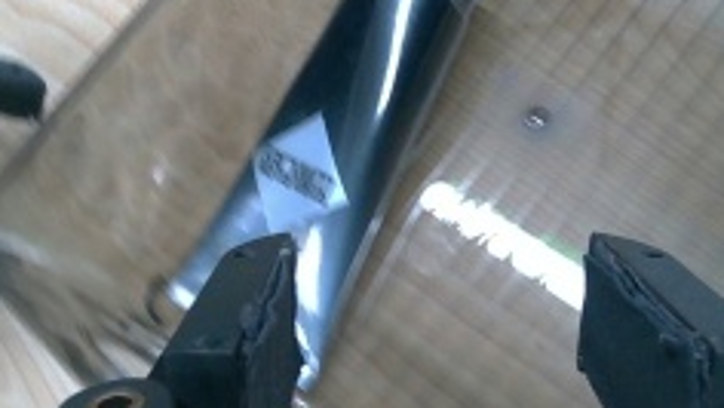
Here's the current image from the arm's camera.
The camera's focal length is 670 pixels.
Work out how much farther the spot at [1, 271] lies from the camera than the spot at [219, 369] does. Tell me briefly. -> Around 0.192 meters deeper.
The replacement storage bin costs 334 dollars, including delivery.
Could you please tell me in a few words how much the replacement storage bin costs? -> 334 dollars
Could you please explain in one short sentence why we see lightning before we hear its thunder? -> Light travels much faster than sound.
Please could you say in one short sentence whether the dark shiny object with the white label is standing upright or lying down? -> It is lying down.
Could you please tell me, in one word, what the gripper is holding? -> Nothing
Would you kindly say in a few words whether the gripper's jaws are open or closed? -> They are open
